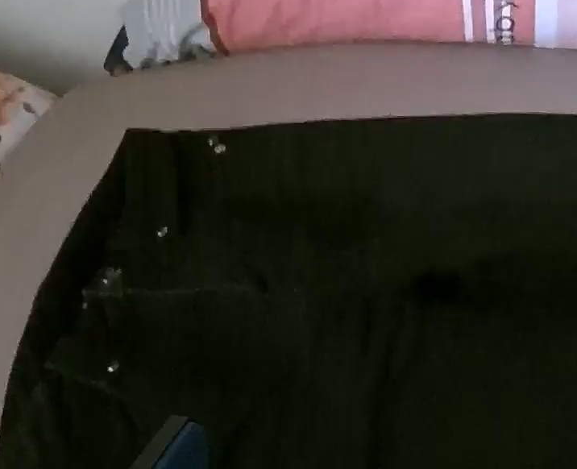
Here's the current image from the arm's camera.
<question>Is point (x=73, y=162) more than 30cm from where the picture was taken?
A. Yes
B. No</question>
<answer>A</answer>
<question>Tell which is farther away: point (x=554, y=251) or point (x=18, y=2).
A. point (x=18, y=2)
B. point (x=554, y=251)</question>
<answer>A</answer>
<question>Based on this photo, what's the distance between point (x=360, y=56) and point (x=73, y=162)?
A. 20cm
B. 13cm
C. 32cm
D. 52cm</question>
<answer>C</answer>
